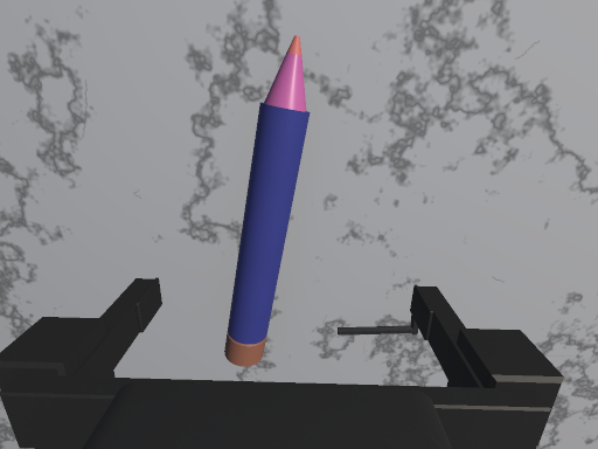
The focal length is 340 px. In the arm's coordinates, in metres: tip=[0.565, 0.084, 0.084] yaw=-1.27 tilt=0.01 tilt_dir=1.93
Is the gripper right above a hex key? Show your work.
Hex key: pixel (380, 330)
Spot straight below the gripper: (288, 273)
Offset right in the picture ≈ 0.040 m
Offset up in the picture ≈ -0.025 m
Picture right, in the arm's axes = (cos(yaw), sin(yaw)) = (cos(-1.27), sin(-1.27)) = (0.296, -0.955)
Picture up, in the arm's axes = (-sin(yaw), cos(yaw)) = (0.955, 0.296)
Move = offset right × picture right + offset up × picture up = 0.040 × (0.296, -0.955) + (-0.025) × (0.955, 0.296) = (-0.012, -0.046) m
New position = tip + move = (0.565, 0.084) + (-0.012, -0.046) = (0.553, 0.038) m
Distance to move = √((-0.012)² + (-0.046)²) = 0.048 m
Lined up (within 0.02 m)? 0.048 ≥ 0.02, so no
